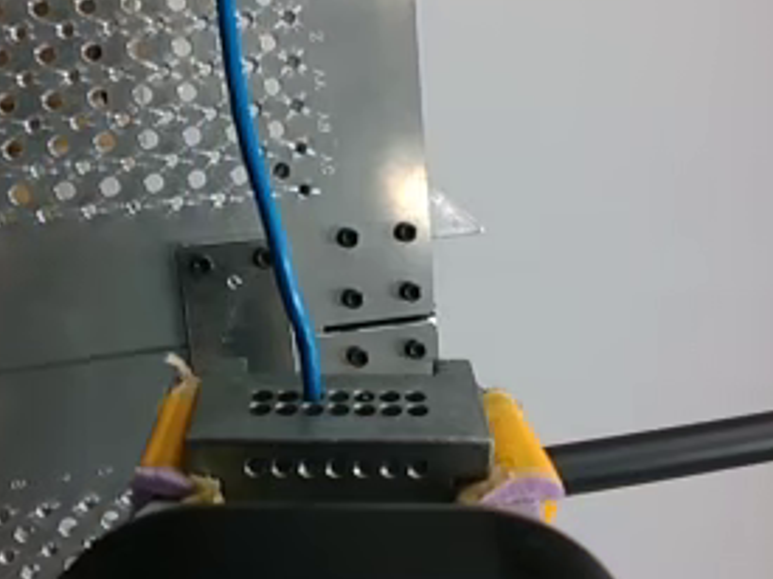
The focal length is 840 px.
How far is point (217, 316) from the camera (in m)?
0.403
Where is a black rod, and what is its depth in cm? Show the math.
Pixel: (746, 434)
Endpoints: (734, 416), (742, 466)
Apparent size = √((742 - 734)² + (466 - 416)²) = 51 px
Physical size ≈ 2.9 cm
Depth = focal length · physical size / apparent size = 840 · 2.9 / 51 = 47.8 cm
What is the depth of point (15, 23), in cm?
37.4
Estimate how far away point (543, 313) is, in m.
0.459
